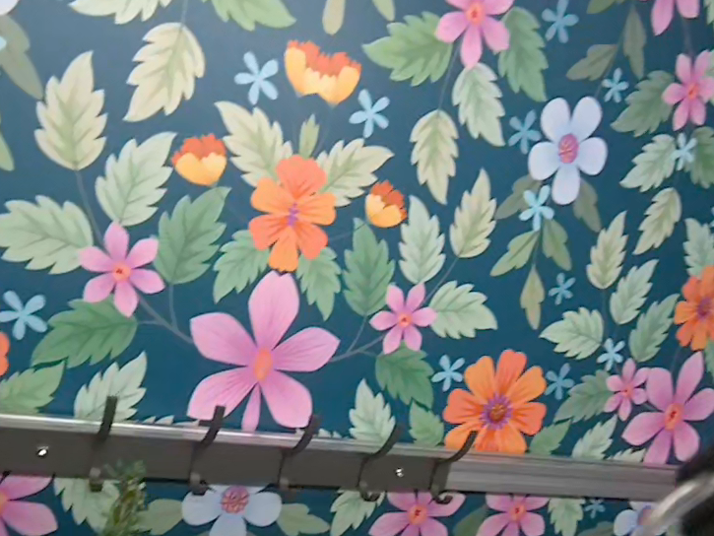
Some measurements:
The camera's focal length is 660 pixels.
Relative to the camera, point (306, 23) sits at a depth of 52 cm.
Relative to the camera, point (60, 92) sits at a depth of 46 cm.
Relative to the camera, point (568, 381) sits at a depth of 68 cm.
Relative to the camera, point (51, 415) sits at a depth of 48 cm.
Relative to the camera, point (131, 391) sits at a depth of 51 cm.
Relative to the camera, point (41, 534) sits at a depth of 50 cm.
